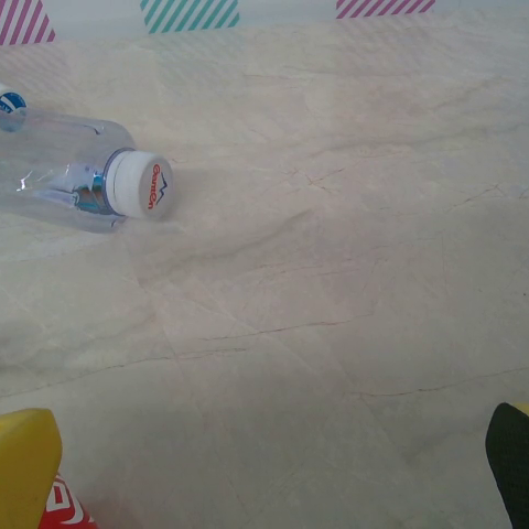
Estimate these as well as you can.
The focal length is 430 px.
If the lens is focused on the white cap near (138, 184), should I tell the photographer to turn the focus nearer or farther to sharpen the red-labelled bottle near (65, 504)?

nearer

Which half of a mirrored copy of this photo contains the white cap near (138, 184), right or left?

right

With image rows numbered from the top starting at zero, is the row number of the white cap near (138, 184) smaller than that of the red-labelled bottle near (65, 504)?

yes

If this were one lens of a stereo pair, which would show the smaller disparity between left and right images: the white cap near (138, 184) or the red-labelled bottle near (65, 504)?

the white cap

